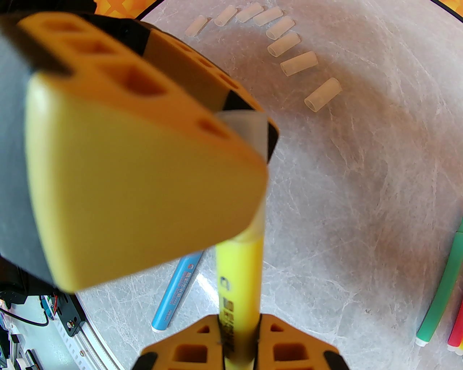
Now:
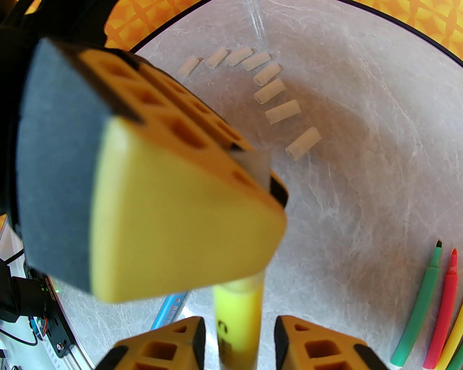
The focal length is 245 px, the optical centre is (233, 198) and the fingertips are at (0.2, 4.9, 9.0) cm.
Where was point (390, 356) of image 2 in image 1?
[416, 329]
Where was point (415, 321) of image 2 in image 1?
[442, 292]
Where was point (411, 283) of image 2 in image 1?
[439, 248]
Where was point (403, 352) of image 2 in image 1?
[430, 326]
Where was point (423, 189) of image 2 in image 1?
[449, 149]
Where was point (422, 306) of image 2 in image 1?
[450, 276]
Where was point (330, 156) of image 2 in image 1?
[352, 109]
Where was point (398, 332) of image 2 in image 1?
[425, 303]
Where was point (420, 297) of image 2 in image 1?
[448, 265]
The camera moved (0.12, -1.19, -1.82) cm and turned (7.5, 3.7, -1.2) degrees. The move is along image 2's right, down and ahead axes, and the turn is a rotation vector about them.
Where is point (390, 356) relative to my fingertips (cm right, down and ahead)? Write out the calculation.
Same point in image 1: (416, 329)
Lens distortion: too large to triangulate
Estimated depth ≈ 14.2 cm
Right of the camera ≈ 14.0 cm
Down from the camera ≈ 14.1 cm
Offset = (right, down, depth) − fingertips = (14.0, 14.1, 14.2) − (0.2, 4.9, 9.0) = (13.8, 9.2, 5.2) cm
Between the fingers? no
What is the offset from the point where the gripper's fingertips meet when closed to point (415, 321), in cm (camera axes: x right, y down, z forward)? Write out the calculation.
Same point in image 1: (442, 292)
Lens distortion: too large to triangulate
Estimated depth ≈ 13.8 cm
Right of the camera ≈ 15.5 cm
Down from the camera ≈ 10.5 cm
Offset = (right, down, depth) − fingertips = (15.5, 10.5, 13.8) − (0.2, 4.9, 9.0) = (15.3, 5.6, 4.8) cm
Between the fingers? no
